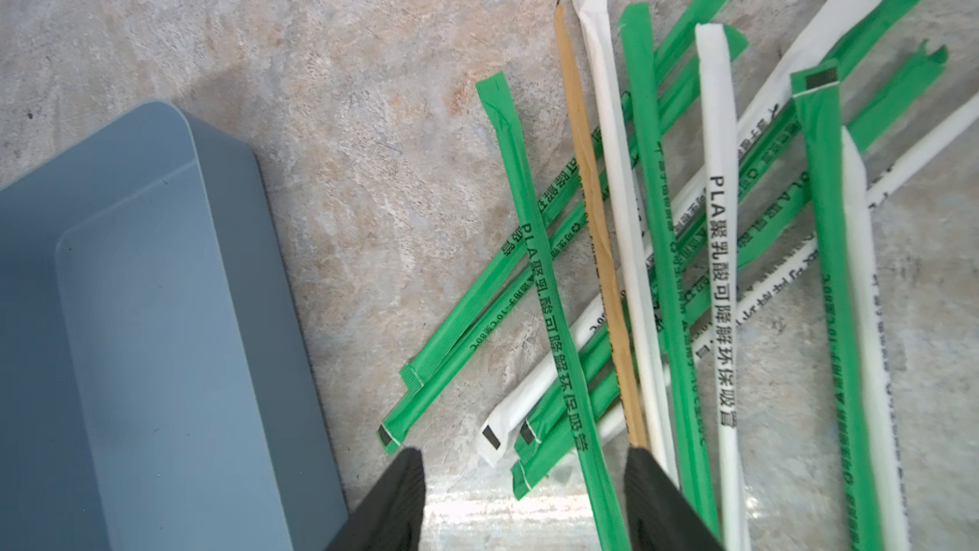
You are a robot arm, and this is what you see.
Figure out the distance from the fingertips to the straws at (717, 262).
3.9 inches
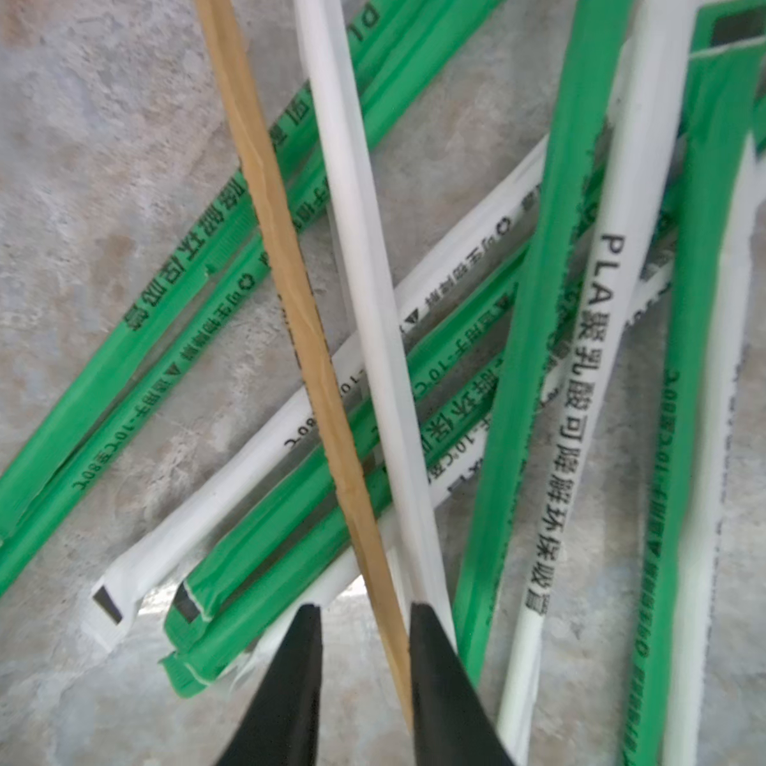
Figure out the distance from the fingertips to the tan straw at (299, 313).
2.7 inches
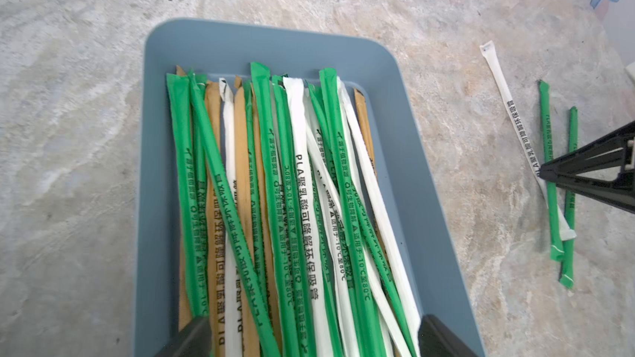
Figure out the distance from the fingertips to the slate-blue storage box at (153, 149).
5.1 inches
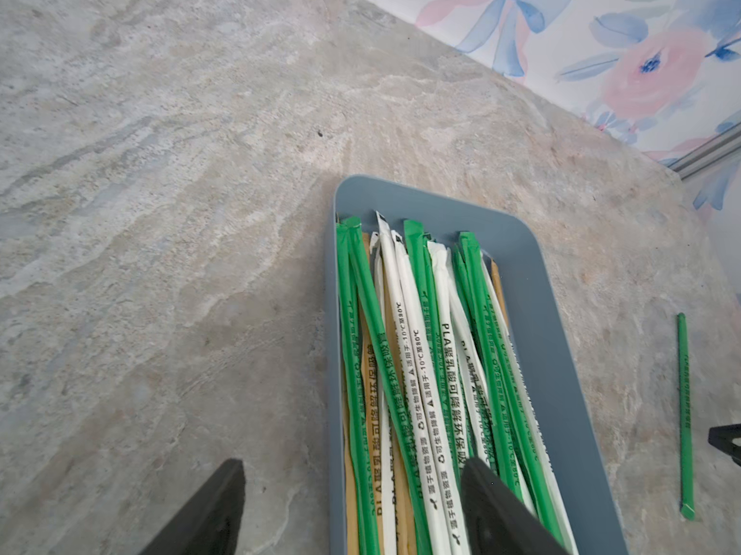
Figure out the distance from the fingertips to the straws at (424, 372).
4.6 inches
